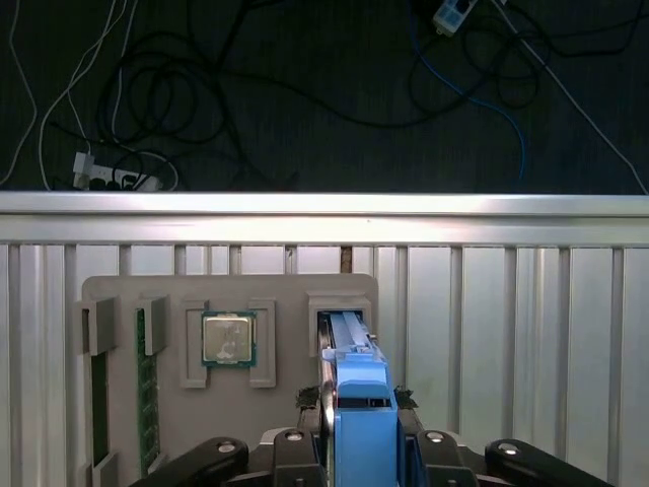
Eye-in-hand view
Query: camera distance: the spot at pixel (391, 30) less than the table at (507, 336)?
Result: no
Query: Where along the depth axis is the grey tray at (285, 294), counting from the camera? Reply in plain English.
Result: It's roughly 27.9 centimetres from the lens.
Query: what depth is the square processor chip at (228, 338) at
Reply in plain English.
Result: Close to 26.6 centimetres.
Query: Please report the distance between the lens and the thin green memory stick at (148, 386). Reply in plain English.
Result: Roughly 26.3 centimetres.
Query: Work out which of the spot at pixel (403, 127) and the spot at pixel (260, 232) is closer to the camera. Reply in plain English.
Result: the spot at pixel (260, 232)
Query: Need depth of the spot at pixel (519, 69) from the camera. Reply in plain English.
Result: Estimated at 109.3 centimetres.
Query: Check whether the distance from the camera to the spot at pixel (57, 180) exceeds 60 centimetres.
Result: yes
